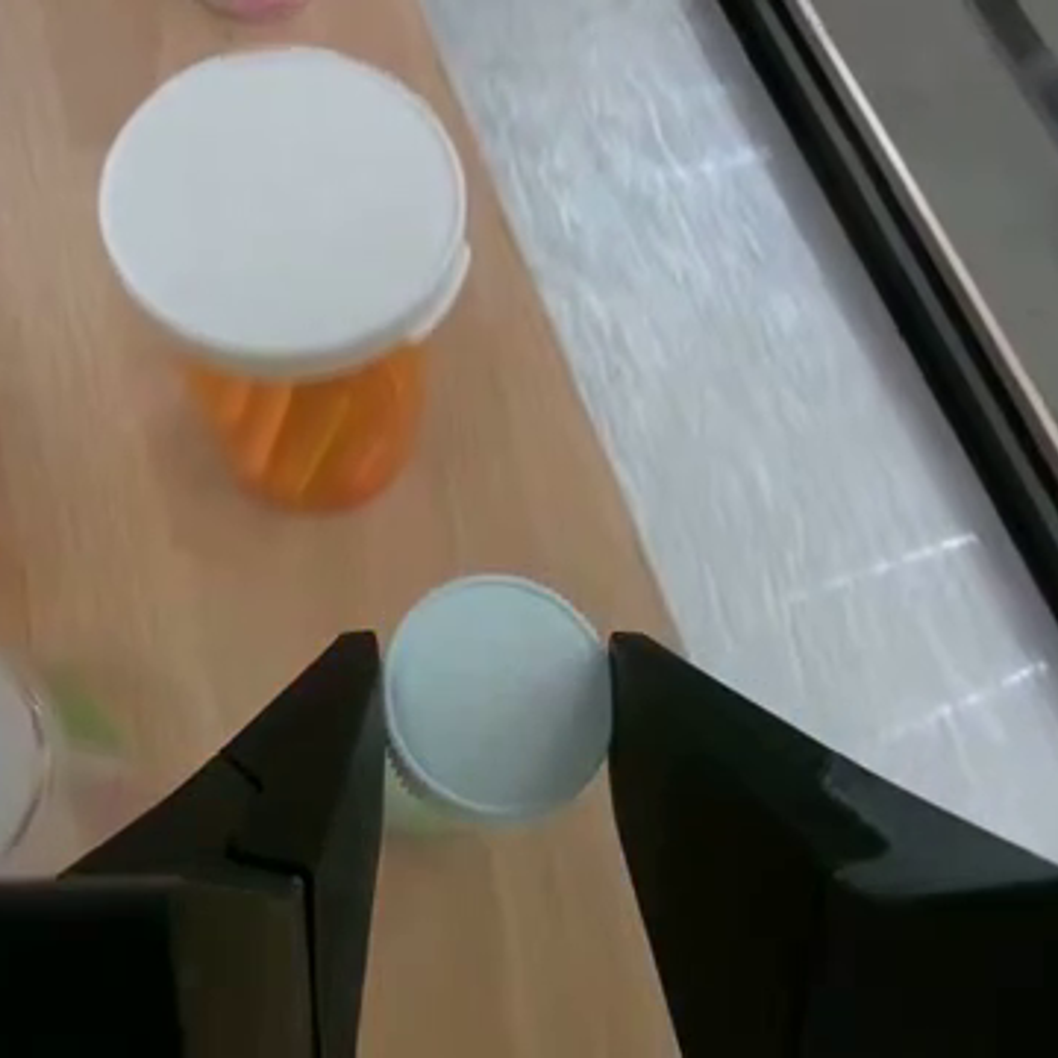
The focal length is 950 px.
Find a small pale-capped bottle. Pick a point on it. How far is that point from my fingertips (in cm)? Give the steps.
Where the fingertips would meet: at (519, 686), depth ≈ 10.9 cm
Small pale-capped bottle: at (495, 697), depth ≈ 10.1 cm
Ahead = object depth - fingertip depth = 10.1 - 10.9 = -0.8 cm
Right of the fingertips ≈ -0.3 cm
Down from the fingertips ≈ 0.0 cm
Total distance = √(ahead² + right² + down²) = √((-0.8)² + (-0.3)² + 0.0²) = 0.9 cm
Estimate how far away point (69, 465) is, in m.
0.174
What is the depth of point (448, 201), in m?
0.114
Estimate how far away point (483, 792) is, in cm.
9.9
